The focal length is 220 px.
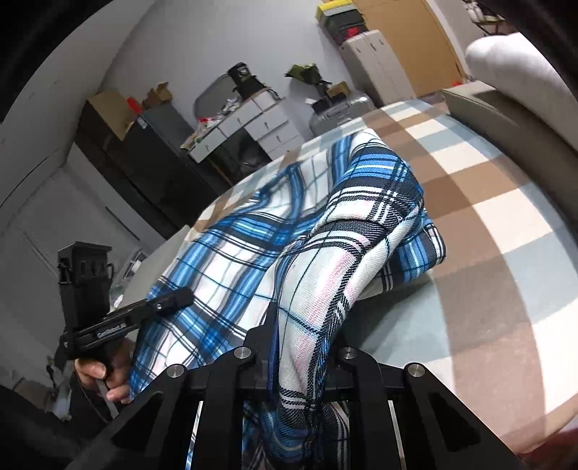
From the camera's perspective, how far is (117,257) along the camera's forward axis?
214.7 centimetres

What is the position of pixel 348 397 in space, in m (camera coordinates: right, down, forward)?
(0.019, 0.052, 0.064)

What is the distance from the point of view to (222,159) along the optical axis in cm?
179.7

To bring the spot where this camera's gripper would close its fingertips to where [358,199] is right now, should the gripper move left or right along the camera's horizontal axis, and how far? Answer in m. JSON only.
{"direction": "right", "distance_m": 0.026}

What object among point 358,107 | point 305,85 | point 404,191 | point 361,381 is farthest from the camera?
point 305,85

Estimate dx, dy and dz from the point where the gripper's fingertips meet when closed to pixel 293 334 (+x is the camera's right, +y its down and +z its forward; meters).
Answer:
(-0.002, -0.005, -0.051)

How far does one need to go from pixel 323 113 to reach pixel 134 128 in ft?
5.533

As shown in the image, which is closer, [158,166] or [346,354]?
[346,354]

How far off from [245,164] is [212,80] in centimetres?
91.6

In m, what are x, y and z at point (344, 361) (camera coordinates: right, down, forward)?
(0.018, 0.041, 0.072)

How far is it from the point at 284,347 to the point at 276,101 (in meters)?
1.718

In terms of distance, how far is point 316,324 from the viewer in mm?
74

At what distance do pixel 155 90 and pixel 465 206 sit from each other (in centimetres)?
250.9

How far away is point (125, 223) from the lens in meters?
2.212

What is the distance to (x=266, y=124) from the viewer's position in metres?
1.435

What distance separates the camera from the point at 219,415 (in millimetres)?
47

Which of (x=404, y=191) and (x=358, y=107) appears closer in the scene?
(x=404, y=191)

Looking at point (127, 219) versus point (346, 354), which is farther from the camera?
point (127, 219)

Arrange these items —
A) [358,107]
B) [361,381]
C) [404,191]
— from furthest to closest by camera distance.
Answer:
1. [358,107]
2. [404,191]
3. [361,381]

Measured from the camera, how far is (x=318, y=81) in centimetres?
135.7

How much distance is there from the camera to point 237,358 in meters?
0.074

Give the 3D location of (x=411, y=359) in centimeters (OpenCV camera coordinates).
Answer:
(7.4, 7.0, 11.6)

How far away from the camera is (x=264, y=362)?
7.5cm

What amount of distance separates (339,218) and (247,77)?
5.573 ft

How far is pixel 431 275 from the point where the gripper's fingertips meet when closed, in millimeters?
101

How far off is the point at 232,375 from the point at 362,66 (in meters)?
1.599

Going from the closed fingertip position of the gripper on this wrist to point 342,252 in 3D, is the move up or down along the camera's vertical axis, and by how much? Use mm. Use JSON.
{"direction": "up", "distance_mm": 35}
